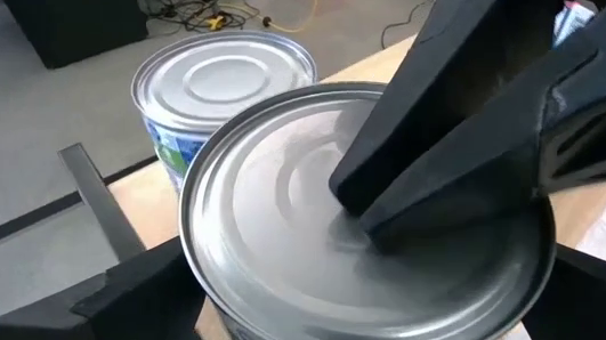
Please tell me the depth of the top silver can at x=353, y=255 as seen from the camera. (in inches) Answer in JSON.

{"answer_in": 3.0}

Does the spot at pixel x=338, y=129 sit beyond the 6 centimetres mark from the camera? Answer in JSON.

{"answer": true}

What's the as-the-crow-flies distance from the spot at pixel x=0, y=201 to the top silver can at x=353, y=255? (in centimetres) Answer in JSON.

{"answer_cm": 183.8}

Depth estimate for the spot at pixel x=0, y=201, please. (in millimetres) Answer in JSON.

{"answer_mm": 1482}

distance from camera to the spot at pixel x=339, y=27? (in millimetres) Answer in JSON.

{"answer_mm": 2379}

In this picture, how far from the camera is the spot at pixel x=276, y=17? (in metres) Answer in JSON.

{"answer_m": 2.480}

